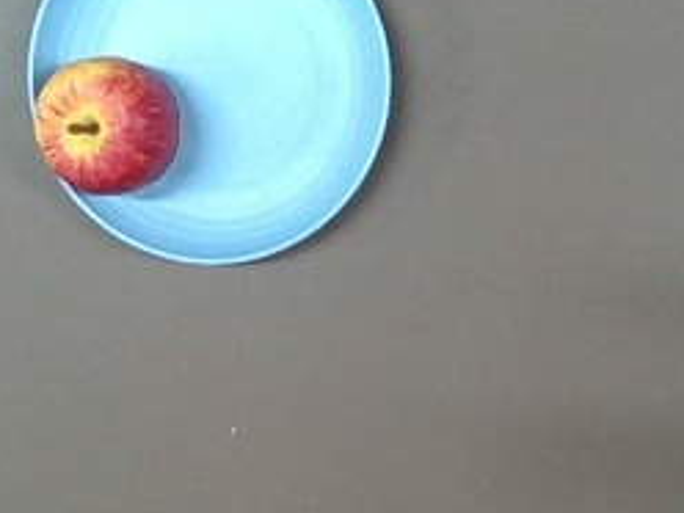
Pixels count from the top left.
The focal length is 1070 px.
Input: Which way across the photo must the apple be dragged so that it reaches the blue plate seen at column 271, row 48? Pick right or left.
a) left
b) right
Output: b) right
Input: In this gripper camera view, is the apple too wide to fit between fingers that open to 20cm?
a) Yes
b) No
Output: b) No
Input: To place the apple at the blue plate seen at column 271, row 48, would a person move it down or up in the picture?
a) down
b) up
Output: b) up
